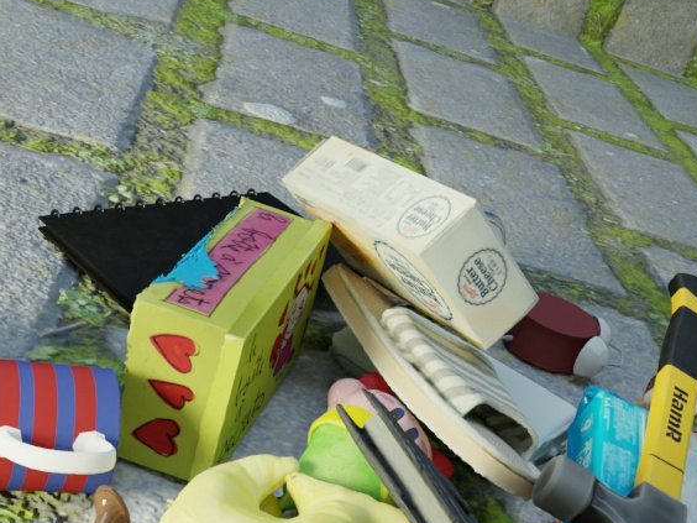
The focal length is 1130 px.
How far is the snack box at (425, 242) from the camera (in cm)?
84.7
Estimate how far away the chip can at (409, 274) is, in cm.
106.9
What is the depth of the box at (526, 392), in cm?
91.0
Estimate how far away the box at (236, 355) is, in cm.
78.4
